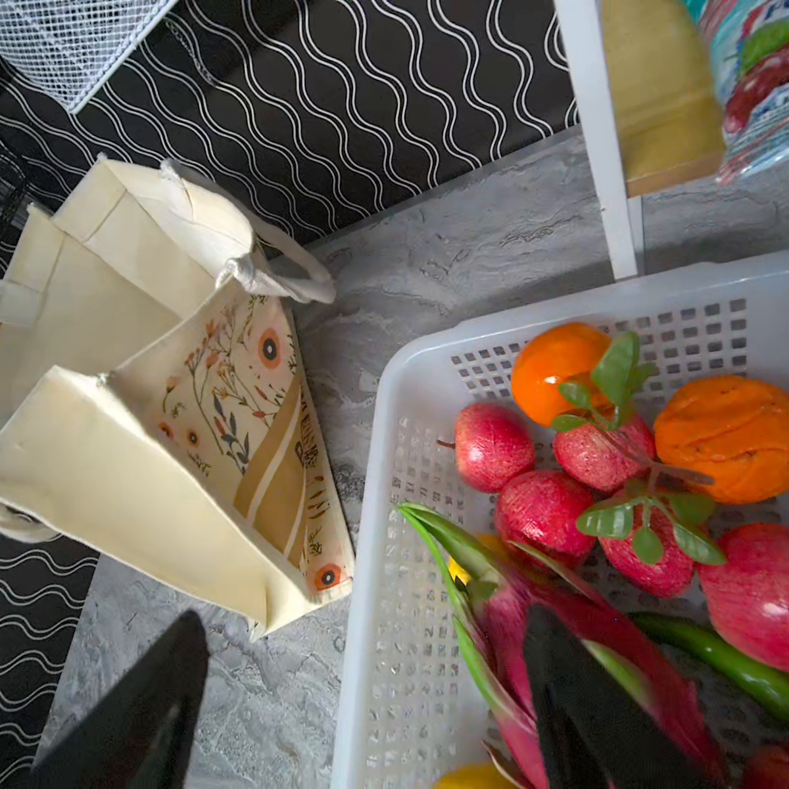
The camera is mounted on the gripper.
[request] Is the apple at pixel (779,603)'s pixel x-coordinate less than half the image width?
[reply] no
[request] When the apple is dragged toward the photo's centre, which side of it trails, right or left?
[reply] right
